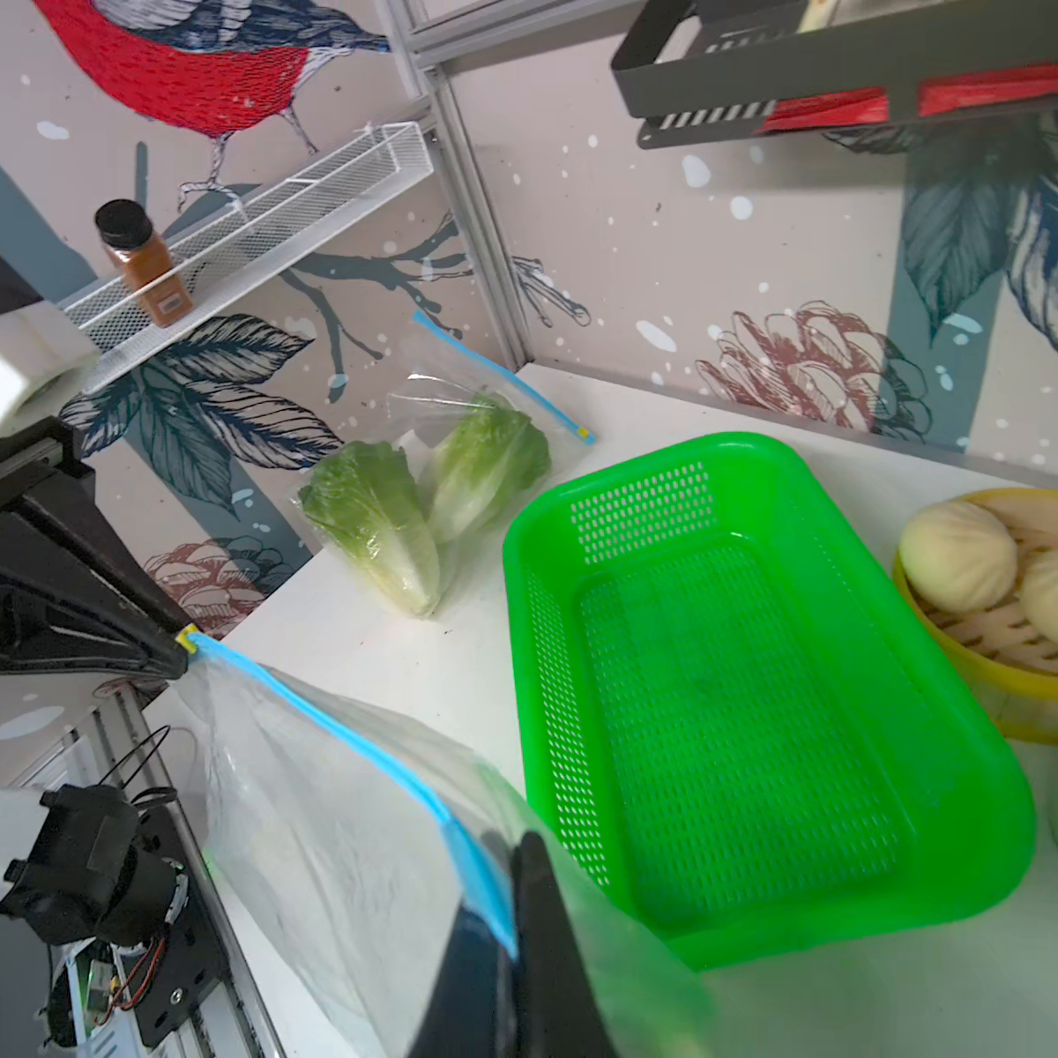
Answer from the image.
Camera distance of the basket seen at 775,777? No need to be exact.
Somewhere near 43 centimetres.
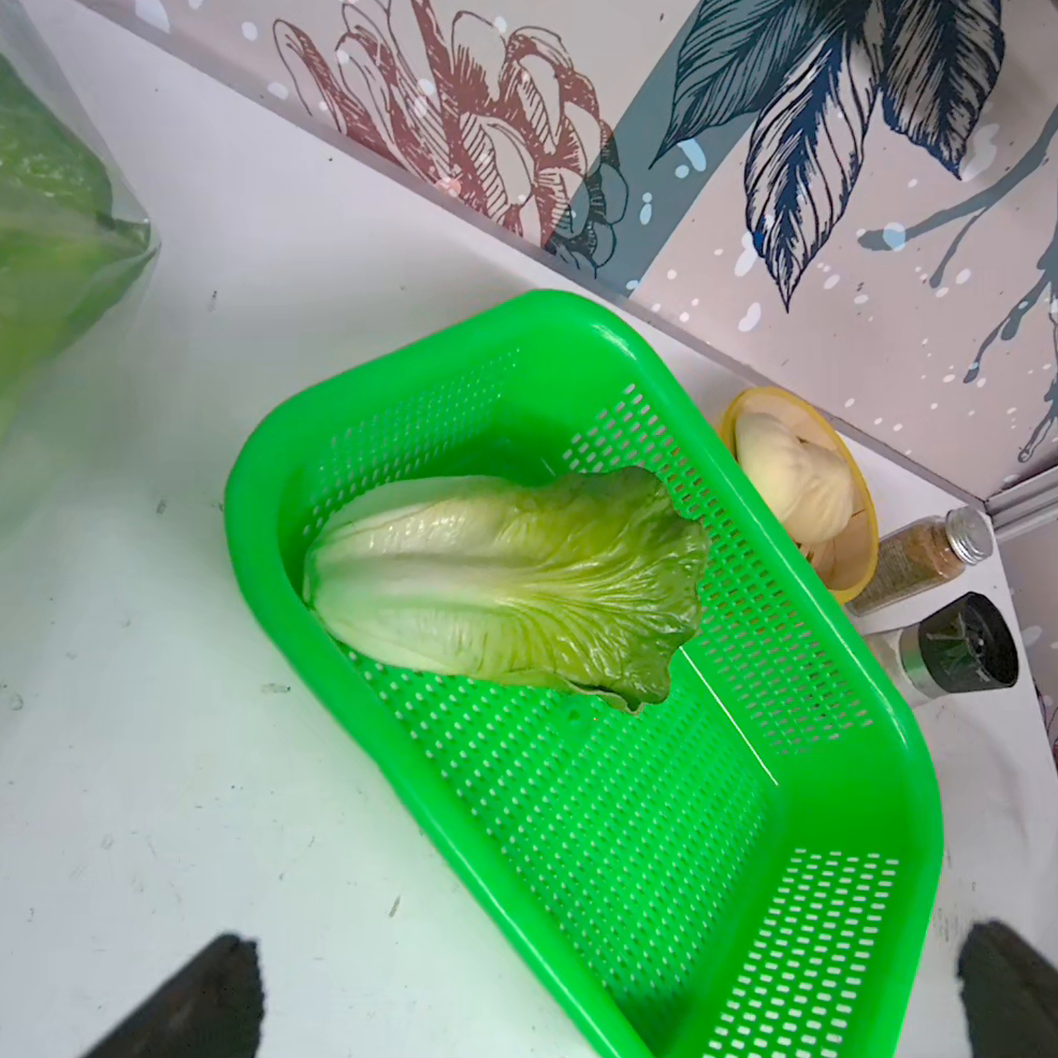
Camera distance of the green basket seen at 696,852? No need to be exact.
Somewhere near 43 centimetres.
